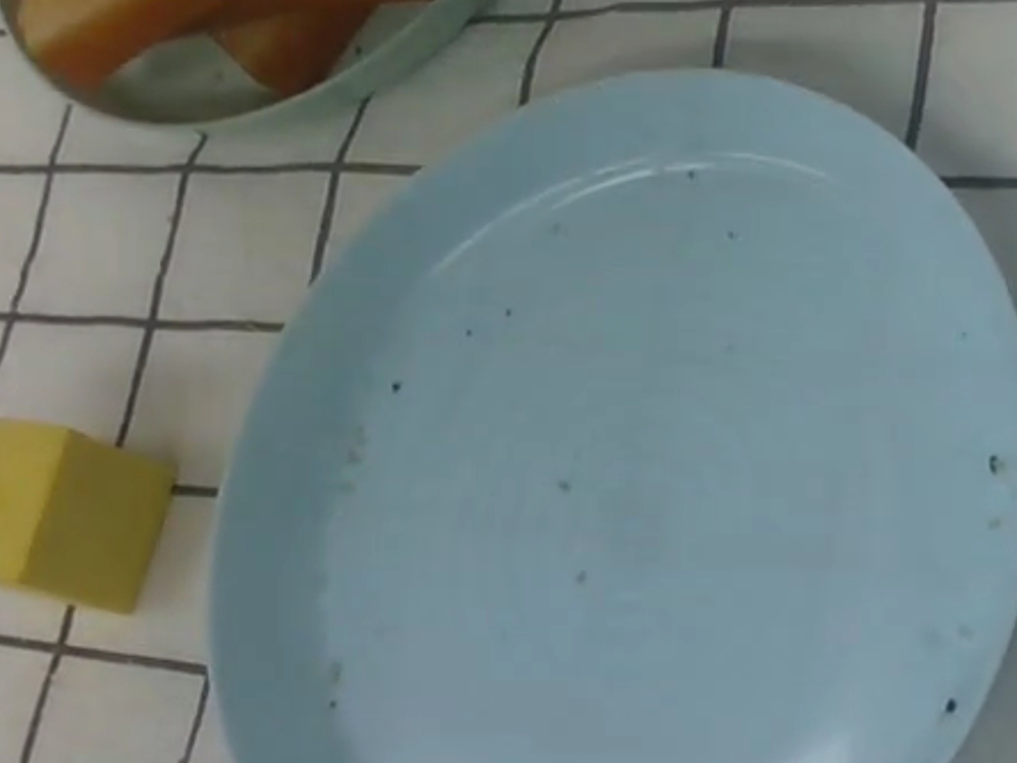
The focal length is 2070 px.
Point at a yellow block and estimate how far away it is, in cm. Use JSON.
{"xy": [46, 509], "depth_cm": 46.4}
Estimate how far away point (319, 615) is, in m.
0.458
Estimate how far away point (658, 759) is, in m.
0.407
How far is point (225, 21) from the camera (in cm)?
49.3
